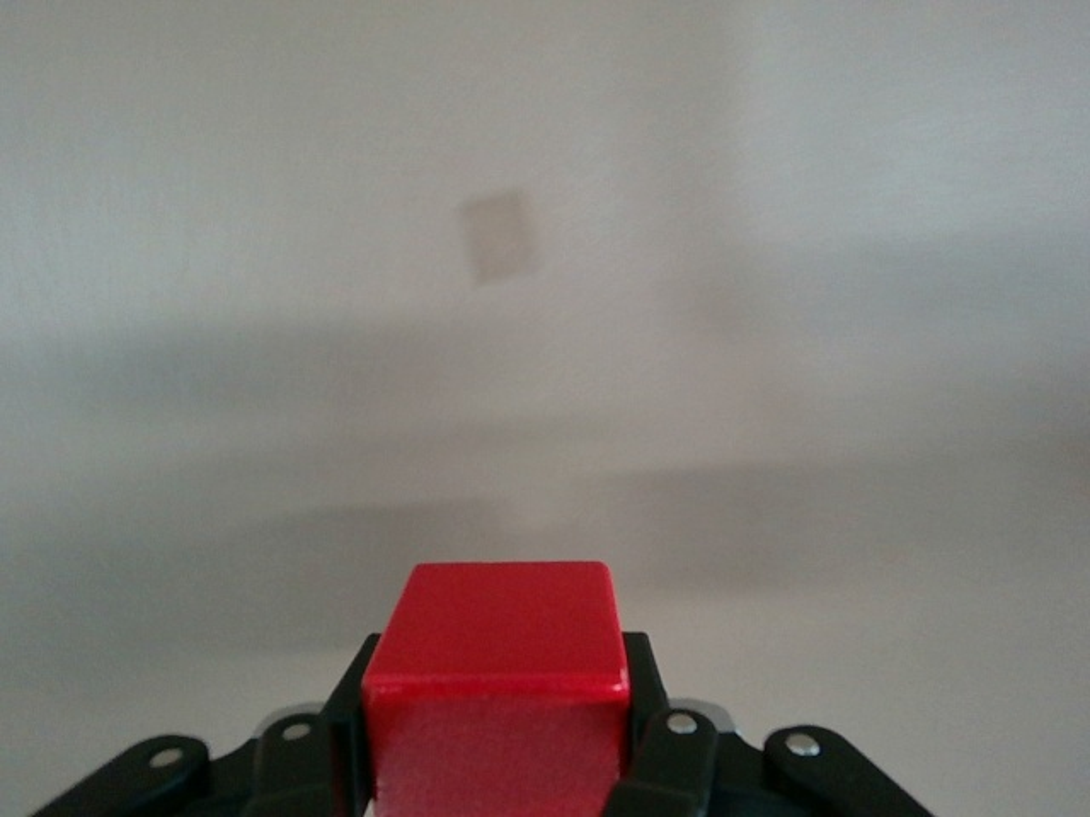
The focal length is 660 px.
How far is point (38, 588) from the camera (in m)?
0.24
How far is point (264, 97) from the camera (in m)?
0.21
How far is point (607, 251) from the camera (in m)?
0.23
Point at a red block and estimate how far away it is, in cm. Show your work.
Pixel: (498, 673)
Edge pixels: (363, 689), (627, 689)
Size in the image = 627 − 363 = 264 px
Physical size ≈ 4.8 cm
Distance from the camera = focal length × physical size / size in the image = 660 × 4.8 / 264 = 12.0 cm
